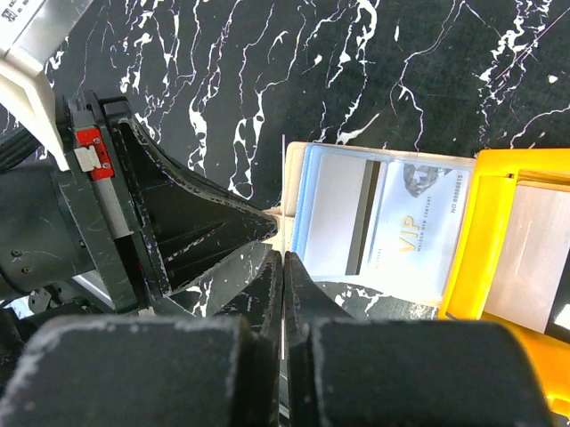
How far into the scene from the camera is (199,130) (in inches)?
12.53

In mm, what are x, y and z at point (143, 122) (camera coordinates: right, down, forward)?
(-143, -94, 344)

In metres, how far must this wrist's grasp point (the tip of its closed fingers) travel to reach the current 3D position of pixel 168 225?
0.068

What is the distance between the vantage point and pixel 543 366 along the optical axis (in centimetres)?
18.8

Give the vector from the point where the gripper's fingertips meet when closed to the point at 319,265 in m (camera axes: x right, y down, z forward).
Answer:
(0.023, 0.015, 0.096)

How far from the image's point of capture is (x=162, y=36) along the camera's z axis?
1.067ft

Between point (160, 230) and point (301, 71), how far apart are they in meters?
0.174

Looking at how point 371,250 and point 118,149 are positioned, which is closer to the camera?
point 118,149

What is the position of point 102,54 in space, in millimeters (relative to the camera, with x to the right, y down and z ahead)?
(-192, -169, 357)

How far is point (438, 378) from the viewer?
0.102 feet

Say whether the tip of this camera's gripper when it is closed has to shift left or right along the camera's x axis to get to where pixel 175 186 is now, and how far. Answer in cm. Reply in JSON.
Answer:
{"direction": "left", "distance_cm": 5.4}

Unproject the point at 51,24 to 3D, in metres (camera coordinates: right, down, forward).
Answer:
(-0.078, -0.064, 0.114)

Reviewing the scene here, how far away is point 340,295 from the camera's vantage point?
0.280 m

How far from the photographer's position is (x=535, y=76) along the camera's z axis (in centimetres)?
21.6

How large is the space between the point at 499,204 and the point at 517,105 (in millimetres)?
76

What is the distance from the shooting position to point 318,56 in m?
0.269

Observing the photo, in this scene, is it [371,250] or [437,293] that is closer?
[437,293]

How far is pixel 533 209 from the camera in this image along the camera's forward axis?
21.1 cm

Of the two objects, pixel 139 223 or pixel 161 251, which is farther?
pixel 161 251

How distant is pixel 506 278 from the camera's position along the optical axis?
0.220 metres

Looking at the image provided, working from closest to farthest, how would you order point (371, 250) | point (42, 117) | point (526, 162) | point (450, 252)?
point (42, 117) → point (526, 162) → point (450, 252) → point (371, 250)

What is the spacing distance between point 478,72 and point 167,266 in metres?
0.230

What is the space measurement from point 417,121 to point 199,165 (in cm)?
19.0

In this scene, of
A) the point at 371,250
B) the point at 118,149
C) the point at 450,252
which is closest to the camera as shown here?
the point at 118,149

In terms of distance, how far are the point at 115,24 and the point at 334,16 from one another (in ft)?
0.754

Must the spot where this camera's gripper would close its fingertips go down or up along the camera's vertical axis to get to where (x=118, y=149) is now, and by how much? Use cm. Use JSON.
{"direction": "up", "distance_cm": 4.7}

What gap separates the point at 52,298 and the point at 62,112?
36.3cm
